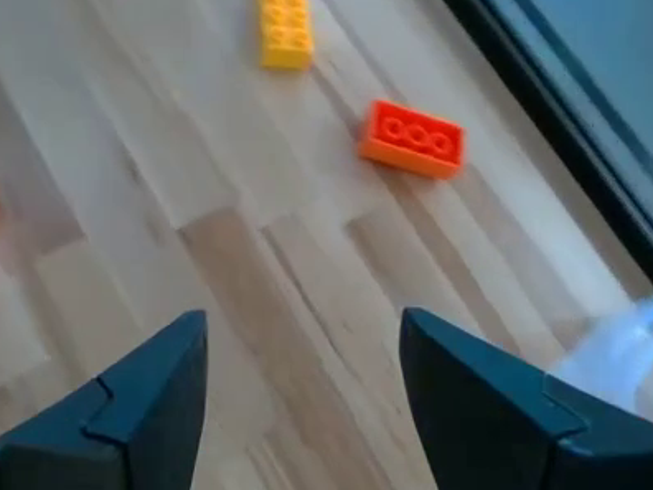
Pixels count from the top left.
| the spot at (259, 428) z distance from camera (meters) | 0.275 |
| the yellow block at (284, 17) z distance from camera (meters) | 0.342 |
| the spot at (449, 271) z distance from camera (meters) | 0.349 |
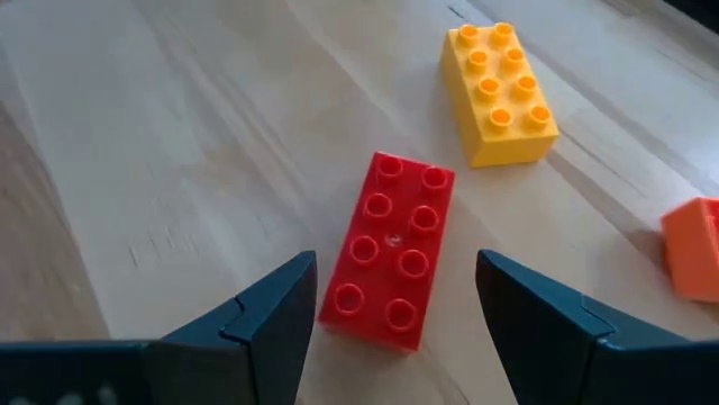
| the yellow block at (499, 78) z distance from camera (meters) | 0.155 |
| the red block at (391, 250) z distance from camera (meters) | 0.119 |
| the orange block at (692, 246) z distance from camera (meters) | 0.127 |
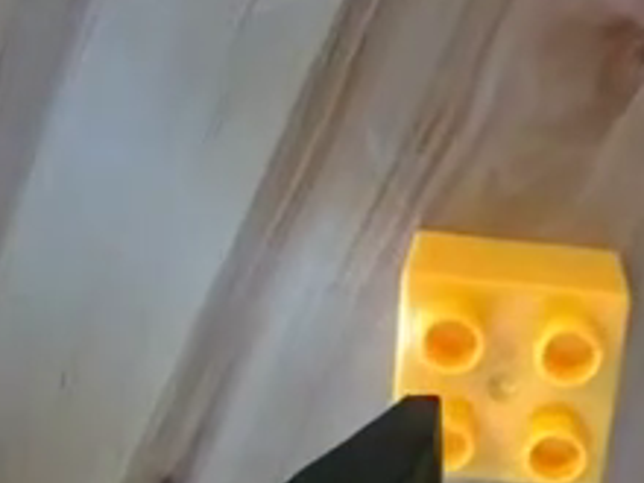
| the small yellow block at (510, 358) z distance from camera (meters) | 0.132 |
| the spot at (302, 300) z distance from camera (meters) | 0.158 |
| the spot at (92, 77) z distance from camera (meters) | 0.152 |
